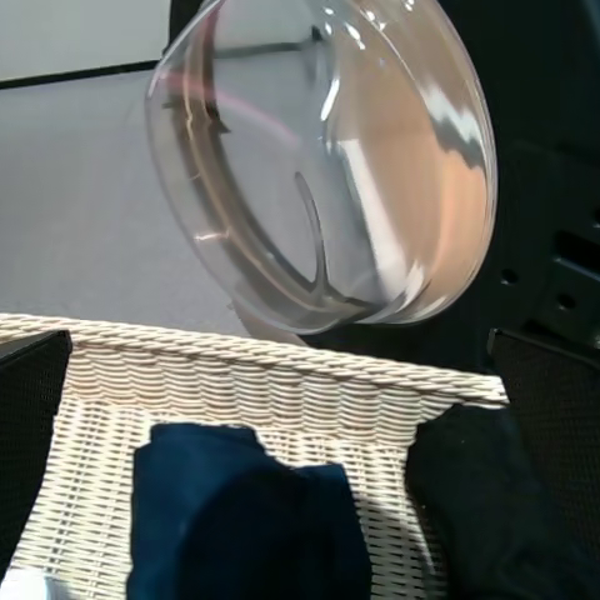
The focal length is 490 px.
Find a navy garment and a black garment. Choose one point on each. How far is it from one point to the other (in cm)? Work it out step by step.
Navy garment: at (233, 525), depth ≈ 25.3 cm
Black garment: at (474, 486), depth ≈ 26.0 cm
Gap across the image ≈ 13.0 cm
Depth gap = 26.0 - 25.3 = 0.7 cm
Straight-line distance = √(gap across the image² + depth gap²) = √(13.0² + 0.7²) = 13.0 cm
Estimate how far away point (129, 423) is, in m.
0.331
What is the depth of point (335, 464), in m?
0.306
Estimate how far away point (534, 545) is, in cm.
23.3
